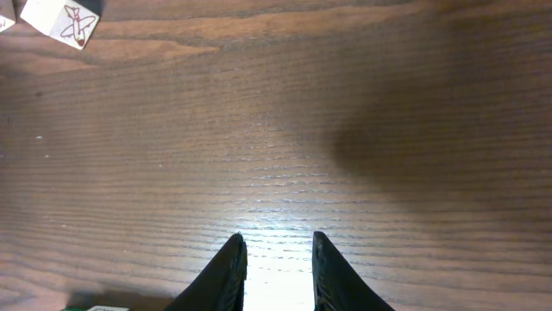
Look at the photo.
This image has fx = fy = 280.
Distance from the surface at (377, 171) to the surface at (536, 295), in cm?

10 cm.

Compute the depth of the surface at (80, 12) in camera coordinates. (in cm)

20 cm.

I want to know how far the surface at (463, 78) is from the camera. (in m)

0.15 m.

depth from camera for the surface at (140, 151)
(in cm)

20 cm.

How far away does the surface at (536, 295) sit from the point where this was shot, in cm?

14 cm.

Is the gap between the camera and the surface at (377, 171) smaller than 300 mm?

Yes.

